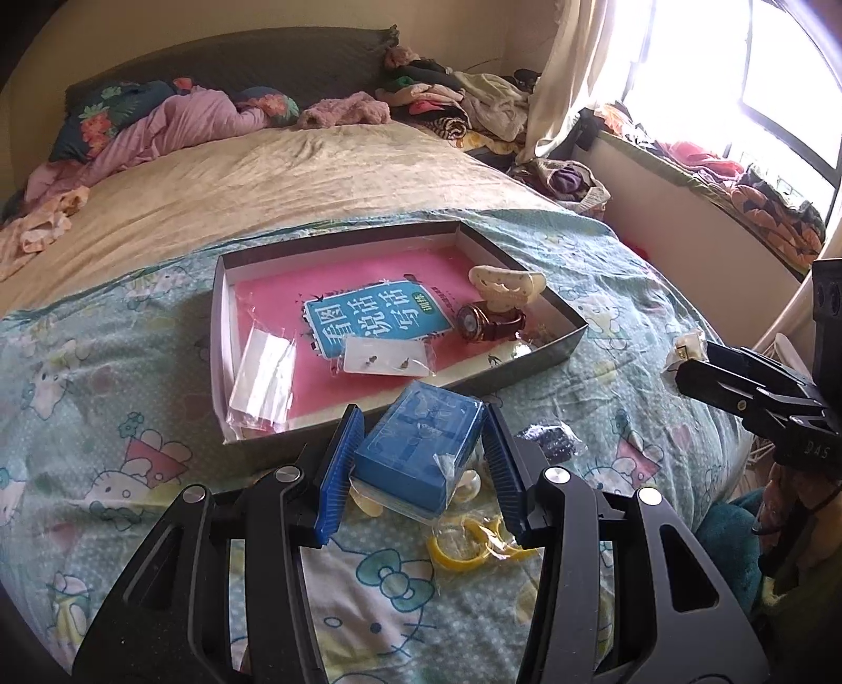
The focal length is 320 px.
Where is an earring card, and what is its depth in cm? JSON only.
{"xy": [387, 358], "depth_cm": 24.5}
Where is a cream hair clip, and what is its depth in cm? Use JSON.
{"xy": [504, 287], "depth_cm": 29.2}
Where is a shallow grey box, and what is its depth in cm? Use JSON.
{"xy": [557, 342], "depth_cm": 24.9}
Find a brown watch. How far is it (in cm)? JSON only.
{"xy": [486, 322], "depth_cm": 26.2}
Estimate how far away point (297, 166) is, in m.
0.65
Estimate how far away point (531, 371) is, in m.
0.26
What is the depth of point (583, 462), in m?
0.22
